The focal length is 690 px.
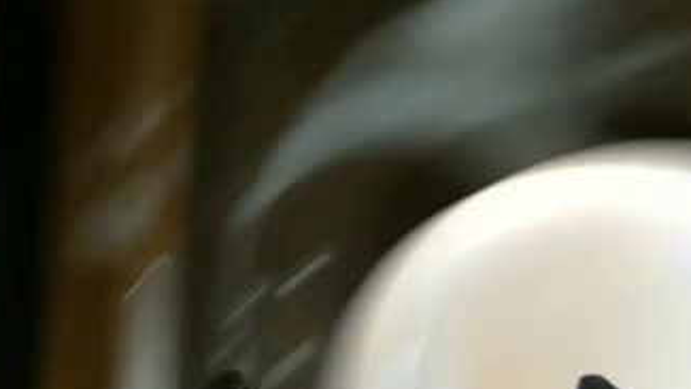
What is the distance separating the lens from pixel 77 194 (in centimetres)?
31.0

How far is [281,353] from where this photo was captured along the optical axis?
10.35 inches

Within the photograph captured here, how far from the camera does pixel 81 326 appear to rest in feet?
1.027

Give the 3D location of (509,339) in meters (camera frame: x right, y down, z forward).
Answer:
(0.054, 0.047, 0.223)

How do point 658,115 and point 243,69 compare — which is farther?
point 243,69

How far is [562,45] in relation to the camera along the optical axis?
0.683 feet

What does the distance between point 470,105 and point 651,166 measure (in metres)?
0.060

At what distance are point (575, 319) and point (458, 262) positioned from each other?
0.136 feet

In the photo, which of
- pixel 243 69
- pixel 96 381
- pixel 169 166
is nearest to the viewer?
pixel 243 69

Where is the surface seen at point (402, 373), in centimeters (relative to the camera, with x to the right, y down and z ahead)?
(2.1, 6.1, 24.1)

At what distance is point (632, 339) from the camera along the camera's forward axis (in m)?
0.205

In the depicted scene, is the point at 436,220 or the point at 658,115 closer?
the point at 658,115

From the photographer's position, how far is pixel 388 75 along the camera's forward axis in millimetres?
236

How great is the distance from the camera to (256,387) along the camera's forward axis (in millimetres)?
269

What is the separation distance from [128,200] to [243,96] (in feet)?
0.239

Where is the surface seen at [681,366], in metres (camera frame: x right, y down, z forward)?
(0.100, 0.051, 0.199)

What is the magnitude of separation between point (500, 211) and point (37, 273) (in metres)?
0.215

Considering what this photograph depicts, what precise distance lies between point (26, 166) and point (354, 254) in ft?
0.520

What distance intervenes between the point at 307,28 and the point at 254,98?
0.034m

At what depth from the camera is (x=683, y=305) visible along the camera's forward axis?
19.8 cm

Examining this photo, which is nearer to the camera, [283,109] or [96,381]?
[283,109]

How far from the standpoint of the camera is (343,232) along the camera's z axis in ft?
0.814

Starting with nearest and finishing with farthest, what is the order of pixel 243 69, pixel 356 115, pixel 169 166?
pixel 356 115, pixel 243 69, pixel 169 166
